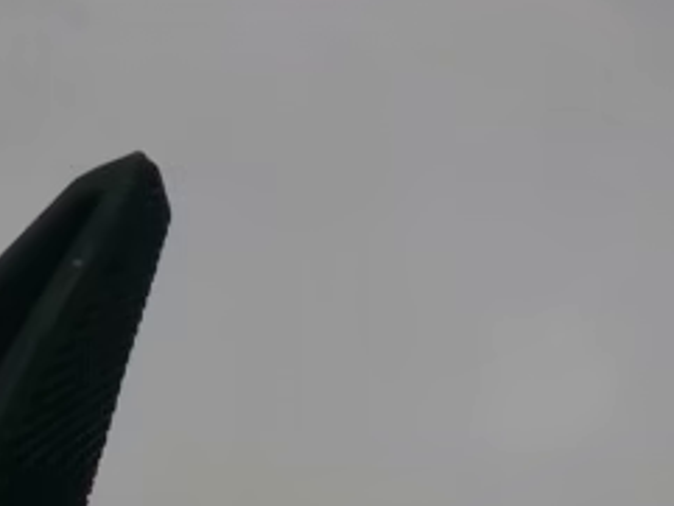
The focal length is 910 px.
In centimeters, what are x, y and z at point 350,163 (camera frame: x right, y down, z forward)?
(0.6, -3.4, 34.2)

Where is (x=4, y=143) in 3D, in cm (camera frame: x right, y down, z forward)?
(-12.1, -4.1, 35.1)

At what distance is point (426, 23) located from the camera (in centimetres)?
40.8

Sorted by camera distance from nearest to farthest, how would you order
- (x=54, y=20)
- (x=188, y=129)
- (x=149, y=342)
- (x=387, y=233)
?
(x=149, y=342), (x=387, y=233), (x=188, y=129), (x=54, y=20)

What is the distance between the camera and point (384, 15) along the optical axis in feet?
1.35

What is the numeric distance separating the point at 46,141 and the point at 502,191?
0.17 meters

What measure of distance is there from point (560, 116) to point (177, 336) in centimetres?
17.8

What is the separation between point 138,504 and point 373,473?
6.3cm

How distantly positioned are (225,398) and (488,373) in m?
0.08

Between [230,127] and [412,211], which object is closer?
[412,211]

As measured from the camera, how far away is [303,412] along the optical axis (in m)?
0.27

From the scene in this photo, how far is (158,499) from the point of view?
0.823ft

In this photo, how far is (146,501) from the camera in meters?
0.25

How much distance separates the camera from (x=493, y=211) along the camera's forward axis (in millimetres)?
325

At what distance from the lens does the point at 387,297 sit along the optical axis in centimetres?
29.7

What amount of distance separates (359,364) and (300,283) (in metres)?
0.04

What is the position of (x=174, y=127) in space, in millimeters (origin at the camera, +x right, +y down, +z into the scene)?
(-61, -49, 358)

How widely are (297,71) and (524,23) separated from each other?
0.11 m

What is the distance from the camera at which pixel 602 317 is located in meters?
0.29

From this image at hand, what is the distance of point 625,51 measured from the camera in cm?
39.4

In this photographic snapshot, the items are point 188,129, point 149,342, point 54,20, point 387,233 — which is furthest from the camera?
point 54,20

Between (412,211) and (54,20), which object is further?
(54,20)

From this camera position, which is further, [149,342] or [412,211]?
[412,211]
